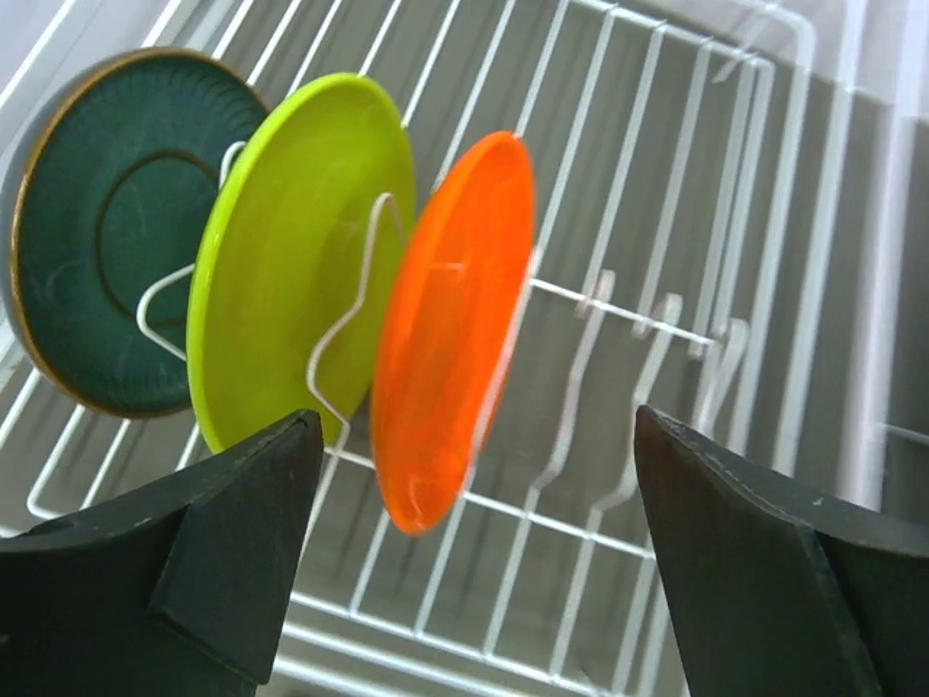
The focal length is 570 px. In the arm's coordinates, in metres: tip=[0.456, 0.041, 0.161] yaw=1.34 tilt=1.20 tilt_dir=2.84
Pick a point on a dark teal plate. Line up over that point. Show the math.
Dark teal plate: pixel (108, 192)
Going straight down, the gripper lands at: (441, 463)
Gap right in the image: about -0.114 m
Gap up in the image: about 0.073 m
Image right, in the arm's axes = (cos(yaw), sin(yaw)) = (cos(1.34), sin(1.34)) = (0.229, 0.973)
Image up, in the arm's axes = (-sin(yaw), cos(yaw)) = (-0.973, 0.229)
Move = gap right * image right + gap up * image up = -0.114 * (0.229, 0.973) + 0.073 * (-0.973, 0.229) = (-0.097, -0.094) m
Goal = tip + move = (0.456, 0.041) + (-0.097, -0.094) = (0.359, -0.053) m
Length of the move = sqrt((-0.097)^2 + (-0.094)^2) = 0.135 m
Lined up to begin with (within 0.02 m)? 0.135 >= 0.02, so no
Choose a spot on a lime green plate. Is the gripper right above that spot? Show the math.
Lime green plate: pixel (279, 260)
Going straight down, the gripper lands at: (441, 463)
Gap right in the image: about -0.059 m
Gap up in the image: about 0.056 m
Image right, in the arm's axes = (cos(yaw), sin(yaw)) = (cos(1.34), sin(1.34)) = (0.229, 0.973)
Image up, in the arm's axes = (-sin(yaw), cos(yaw)) = (-0.973, 0.229)
Move = gap right * image right + gap up * image up = -0.059 * (0.229, 0.973) + 0.056 * (-0.973, 0.229) = (-0.068, -0.045) m
Goal = tip + move = (0.456, 0.041) + (-0.068, -0.045) = (0.388, -0.004) m
Length of the move = sqrt((-0.068)^2 + (-0.045)^2) = 0.082 m
Lined up (within 0.02 m)? 0.082 >= 0.02, so no
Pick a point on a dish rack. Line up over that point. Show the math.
Dish rack: pixel (665, 131)
Going straight down, the gripper lands at: (441, 463)
Gap right in the image: about 0.137 m
Gap up in the image: about 0.207 m
Image right, in the arm's axes = (cos(yaw), sin(yaw)) = (cos(1.34), sin(1.34)) = (0.229, 0.973)
Image up, in the arm's axes = (-sin(yaw), cos(yaw)) = (-0.973, 0.229)
Move = gap right * image right + gap up * image up = 0.137 * (0.229, 0.973) + 0.207 * (-0.973, 0.229) = (-0.170, 0.181) m
Goal = tip + move = (0.456, 0.041) + (-0.170, 0.181) = (0.286, 0.222) m
Length of the move = sqrt((-0.170)^2 + 0.181^2) = 0.248 m
Lined up to begin with (within 0.02 m)? 0.248 >= 0.02, so no
